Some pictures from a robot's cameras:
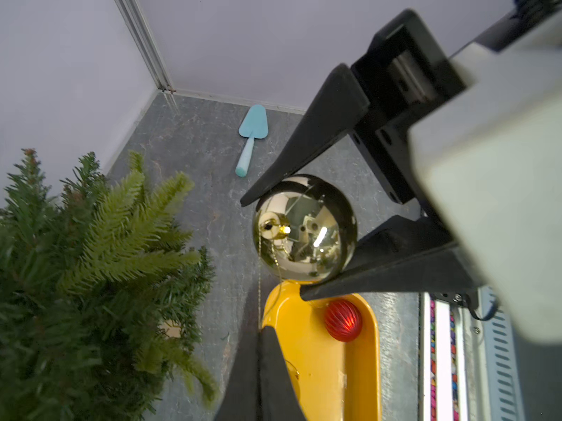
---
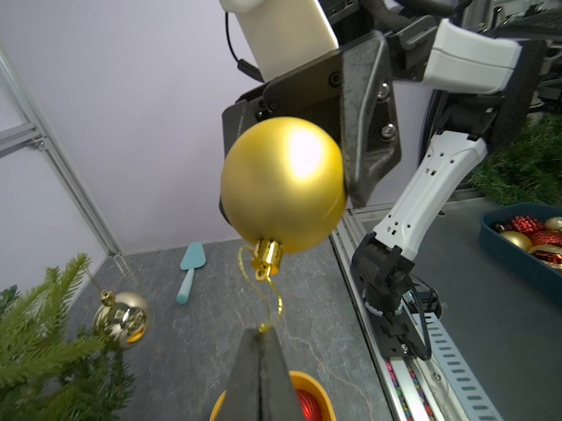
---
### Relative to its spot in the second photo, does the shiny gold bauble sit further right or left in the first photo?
Right

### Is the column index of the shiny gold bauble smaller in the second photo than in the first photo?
Yes

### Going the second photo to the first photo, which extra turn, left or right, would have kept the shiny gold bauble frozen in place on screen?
Right

